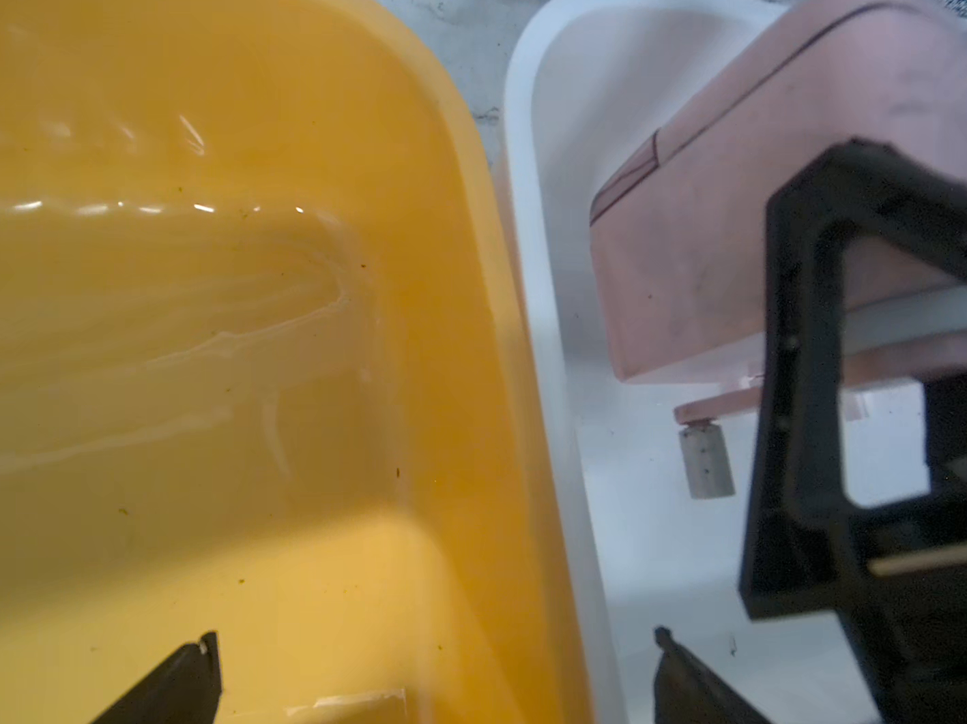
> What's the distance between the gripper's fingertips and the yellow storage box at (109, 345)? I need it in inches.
5.1 in
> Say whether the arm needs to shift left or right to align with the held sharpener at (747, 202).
Right
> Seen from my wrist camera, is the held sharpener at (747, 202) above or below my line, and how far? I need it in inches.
Up: 3.1 in
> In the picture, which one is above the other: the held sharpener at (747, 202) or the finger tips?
The held sharpener at (747, 202)
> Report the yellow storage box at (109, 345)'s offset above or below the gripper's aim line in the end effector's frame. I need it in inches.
Up: 1.6 in
